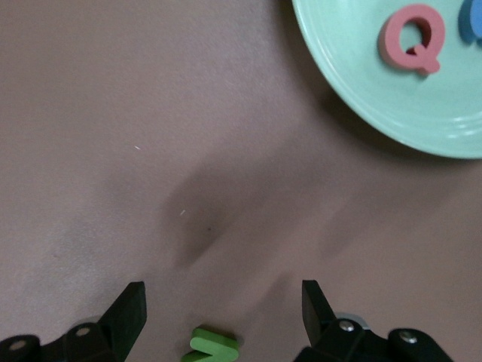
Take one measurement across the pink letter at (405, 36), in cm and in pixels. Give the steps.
Physical size: about 3.4 cm
Edge pixels: (380, 32), (443, 43)
Apparent size = sqrt((443 - 380)^2 + (43 - 32)^2) = 64 px
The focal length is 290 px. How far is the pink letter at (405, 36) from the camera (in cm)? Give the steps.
Distance from the camera = focal length * physical size / apparent size = 290 * 3.4 / 64 = 15.4 cm
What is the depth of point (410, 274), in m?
0.19
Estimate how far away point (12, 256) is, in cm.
17.5
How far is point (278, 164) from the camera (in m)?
0.17
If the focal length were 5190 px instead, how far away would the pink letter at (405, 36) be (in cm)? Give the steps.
Distance from the camera = focal length * physical size / apparent size = 5190 * 3.4 / 64 = 275.7 cm
